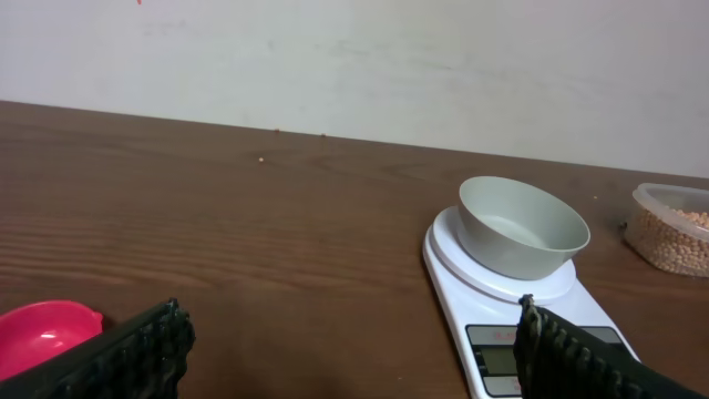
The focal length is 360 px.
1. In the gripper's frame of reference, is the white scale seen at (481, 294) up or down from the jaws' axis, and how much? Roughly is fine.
Shift 14 cm down.
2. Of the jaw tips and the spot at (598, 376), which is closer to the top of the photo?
The jaw tips are closer to the top edge than the spot at (598, 376).
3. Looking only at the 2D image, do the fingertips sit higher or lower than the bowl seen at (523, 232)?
In the 2D image, the fingertips appear lower than the bowl seen at (523, 232).
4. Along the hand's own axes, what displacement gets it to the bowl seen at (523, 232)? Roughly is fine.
Move the gripper 18 cm right, 12 cm down and 25 cm forward.
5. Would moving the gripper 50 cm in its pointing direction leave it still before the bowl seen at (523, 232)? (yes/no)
No.
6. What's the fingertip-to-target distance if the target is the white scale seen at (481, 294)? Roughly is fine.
Something like 25 cm.
